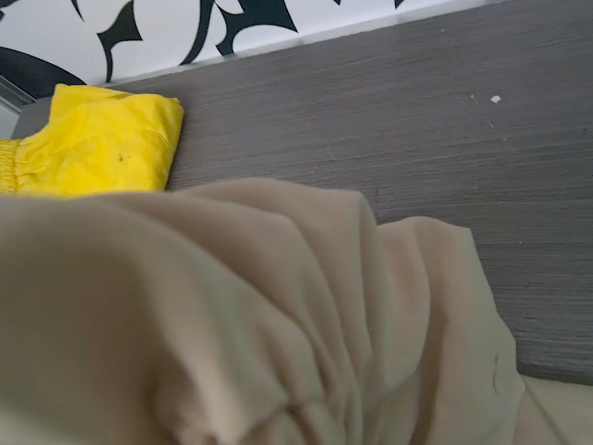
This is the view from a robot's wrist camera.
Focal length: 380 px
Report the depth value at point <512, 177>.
29.7 cm
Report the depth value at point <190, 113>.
48.9 cm
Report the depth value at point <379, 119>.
37.2 cm
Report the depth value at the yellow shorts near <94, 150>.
46.3 cm
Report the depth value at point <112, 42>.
55.4 cm
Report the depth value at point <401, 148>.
35.0 cm
